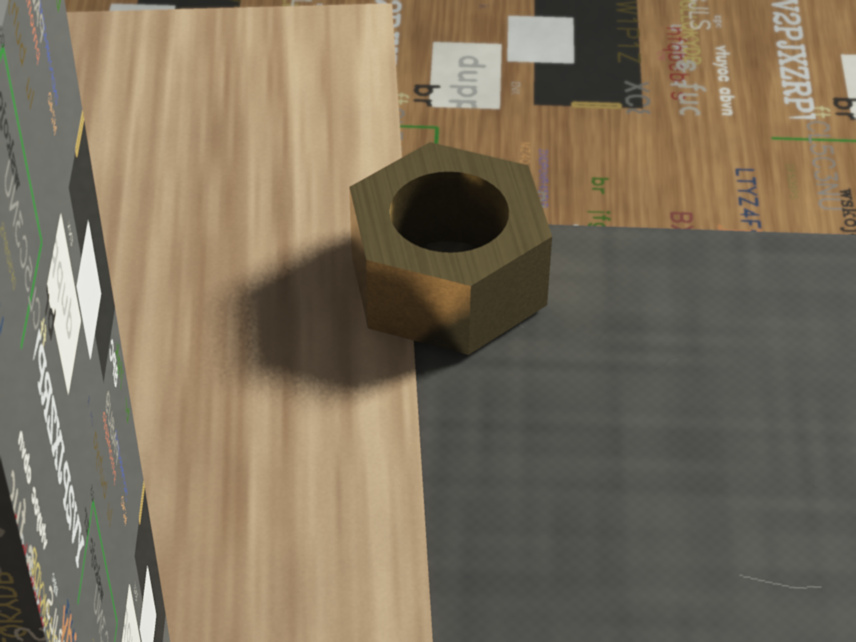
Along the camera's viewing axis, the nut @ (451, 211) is 40.5 cm out.
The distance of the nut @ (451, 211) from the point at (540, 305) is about 2.9 cm.
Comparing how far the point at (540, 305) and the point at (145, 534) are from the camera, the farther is the point at (540, 305).
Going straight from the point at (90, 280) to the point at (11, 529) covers 5.3 cm.
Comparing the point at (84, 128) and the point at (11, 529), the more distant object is the point at (84, 128).
